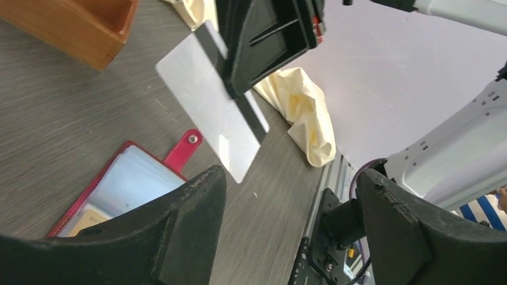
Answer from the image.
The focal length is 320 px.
Q1. How much left-right adjustment before the fingers are lined up with the white credit card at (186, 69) (centimeters)? Round it. Answer in JSON. Use signs: + is right.
A1. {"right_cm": -5}

Q2. From the fingertips, how far forward (along the gripper axis) is the white credit card (centimeters)? Round it. Answer in JSON.
A2. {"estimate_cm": 5}

